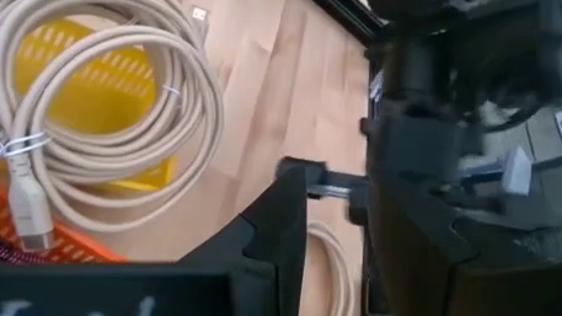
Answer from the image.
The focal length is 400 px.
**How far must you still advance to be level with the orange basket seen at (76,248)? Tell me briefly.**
About 11 cm along the axis.

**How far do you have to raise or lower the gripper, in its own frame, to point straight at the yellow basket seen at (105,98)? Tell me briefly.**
It's 5 cm down in the gripper's frame.

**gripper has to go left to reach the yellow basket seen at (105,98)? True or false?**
true

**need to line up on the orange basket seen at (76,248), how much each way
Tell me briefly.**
15 cm to the left and 11 cm down.

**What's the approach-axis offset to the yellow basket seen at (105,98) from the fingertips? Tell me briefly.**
It's 23 cm.

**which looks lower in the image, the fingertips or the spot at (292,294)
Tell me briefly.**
The spot at (292,294) is lower in the image.

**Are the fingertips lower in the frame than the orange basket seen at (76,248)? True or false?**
False.

